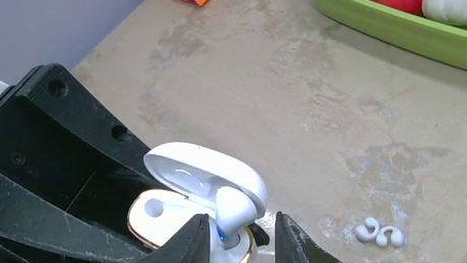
From this photo, how wide is the white earbud seen at x=234, y=208?
Approx. 1.5 centimetres
What's the 3D distance the charging case seen at x=191, y=170 to the white earbud seen at x=234, y=208?
Approx. 2.2 centimetres
How long is the white earbud seen at x=234, y=208, as best you can tell?
Approx. 2.1 centimetres
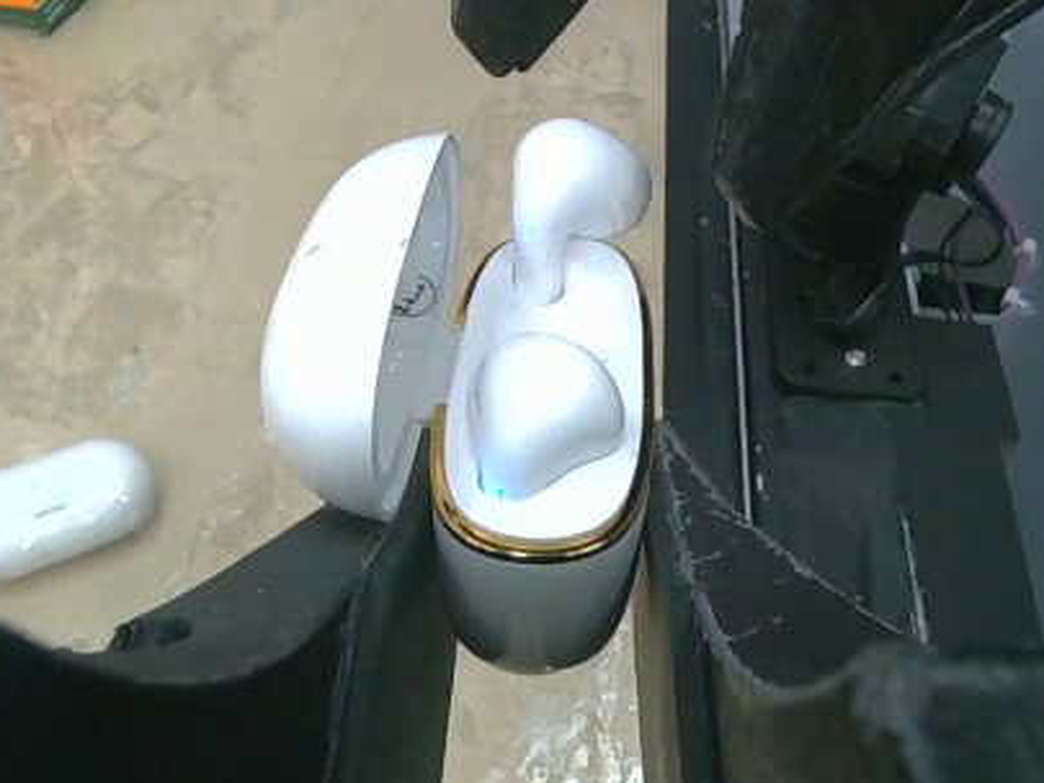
From this photo, how wide is the tiny white earbud seen at x=545, y=415?
Approx. 1.5 centimetres
What's the 3D distance the charging case seen at x=372, y=359 to the tiny white earbud seen at x=545, y=415?
Approx. 1.8 centimetres
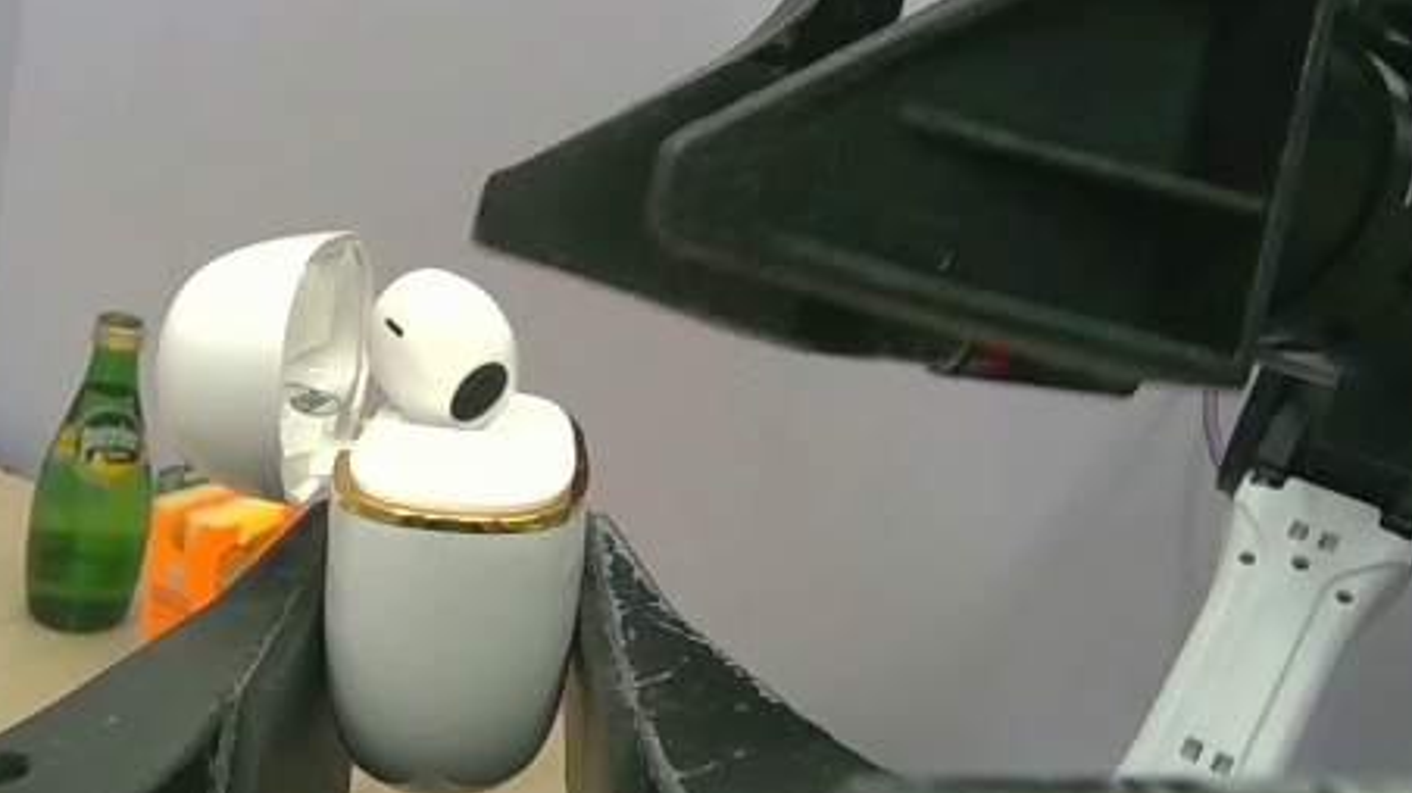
From this photo, how wide is the earbud seen at x=442, y=341?
Approx. 1.6 centimetres
What's the 3D distance the charging case seen at x=457, y=526 to the lid seen at x=263, y=369?
Approx. 2.8 centimetres
